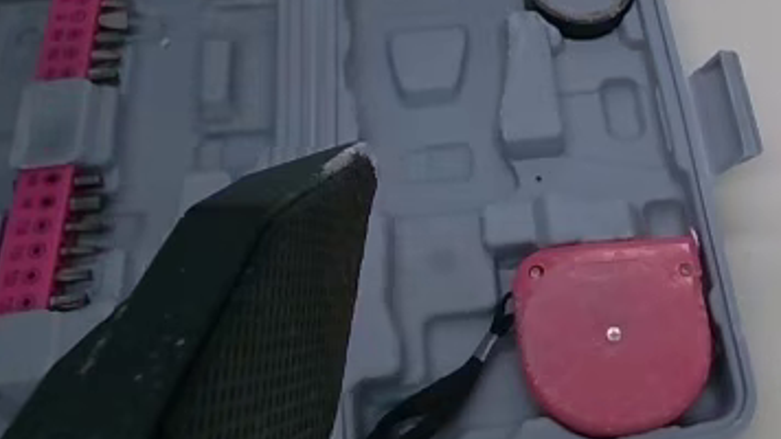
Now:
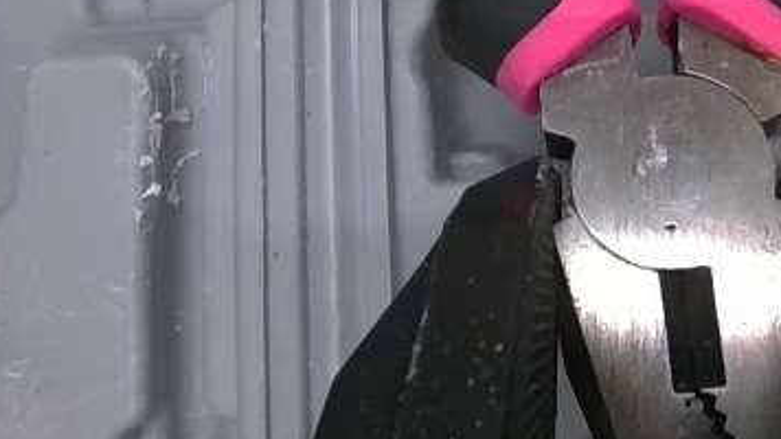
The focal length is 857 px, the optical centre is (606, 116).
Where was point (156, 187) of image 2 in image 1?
hidden
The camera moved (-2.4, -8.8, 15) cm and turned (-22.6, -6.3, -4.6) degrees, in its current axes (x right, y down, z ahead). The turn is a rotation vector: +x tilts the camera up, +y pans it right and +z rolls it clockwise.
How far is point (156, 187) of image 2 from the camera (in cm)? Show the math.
Same point in image 1: hidden, so can't triangulate
Depth by eye ≈ 10.9 cm
